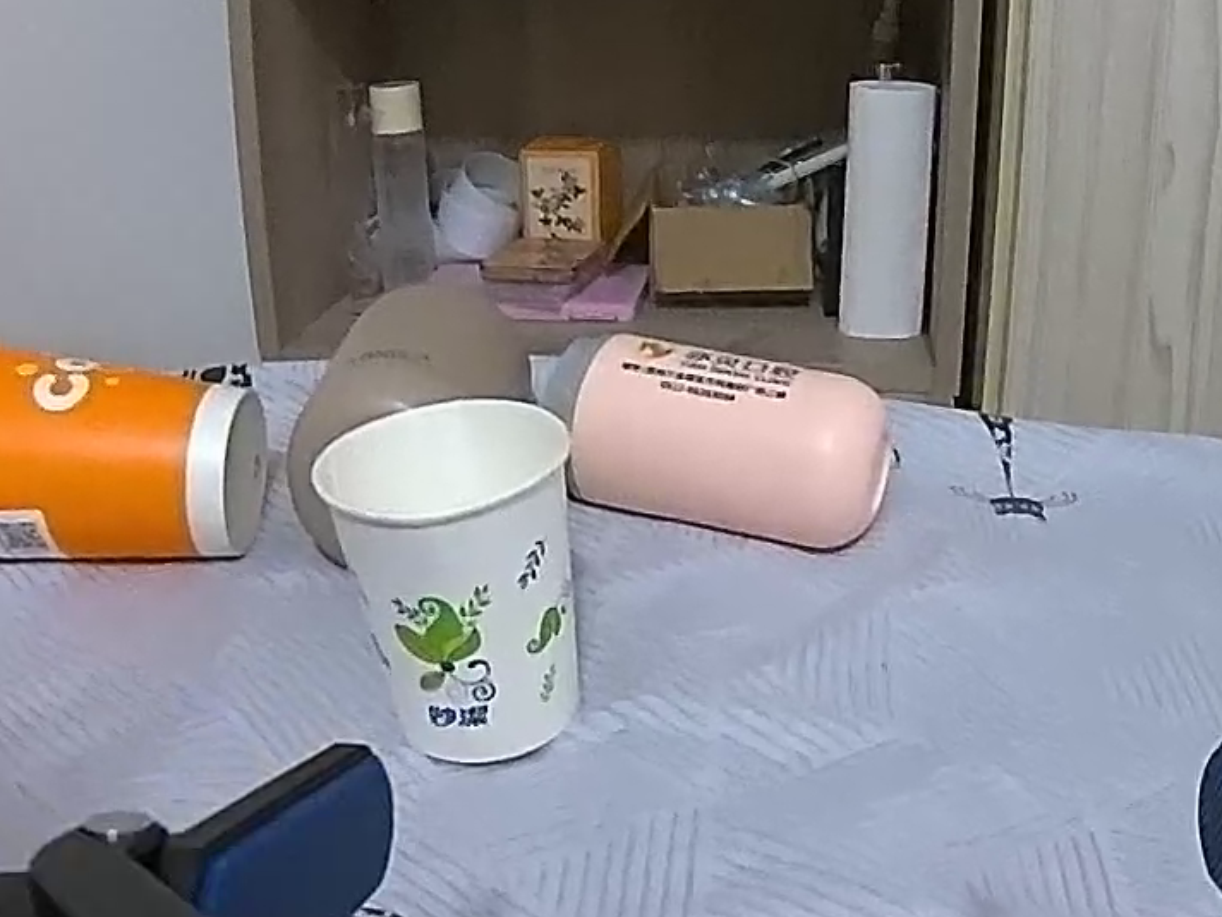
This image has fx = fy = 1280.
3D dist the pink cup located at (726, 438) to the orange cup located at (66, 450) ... 231 mm
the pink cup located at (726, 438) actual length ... 124 mm
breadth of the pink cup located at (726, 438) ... 61 mm
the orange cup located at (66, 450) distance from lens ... 388 mm
